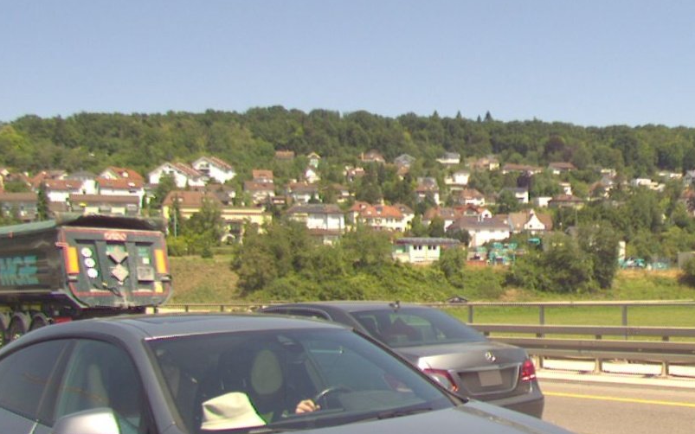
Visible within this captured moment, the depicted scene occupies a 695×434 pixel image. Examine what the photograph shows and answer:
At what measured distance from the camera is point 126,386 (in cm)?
566

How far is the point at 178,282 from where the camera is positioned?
68.7 ft

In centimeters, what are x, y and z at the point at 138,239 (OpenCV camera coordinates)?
(-464, 56, 2072)

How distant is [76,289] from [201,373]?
48.2 ft

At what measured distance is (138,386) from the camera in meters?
5.73

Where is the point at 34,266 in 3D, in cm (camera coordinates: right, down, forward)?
(-699, 118, 2101)

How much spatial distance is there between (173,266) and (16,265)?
366 centimetres

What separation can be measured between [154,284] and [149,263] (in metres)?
0.53

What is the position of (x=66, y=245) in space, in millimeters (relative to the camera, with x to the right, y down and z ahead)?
(-5899, 670, 19715)

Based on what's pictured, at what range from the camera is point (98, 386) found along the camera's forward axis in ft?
18.1

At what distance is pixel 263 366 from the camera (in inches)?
201

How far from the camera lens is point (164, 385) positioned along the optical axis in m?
5.78

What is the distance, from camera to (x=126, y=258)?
67.0 feet

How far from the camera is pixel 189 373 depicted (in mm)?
5831

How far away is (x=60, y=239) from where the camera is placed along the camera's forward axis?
65.4 ft

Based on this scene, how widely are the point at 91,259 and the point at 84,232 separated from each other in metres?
0.61
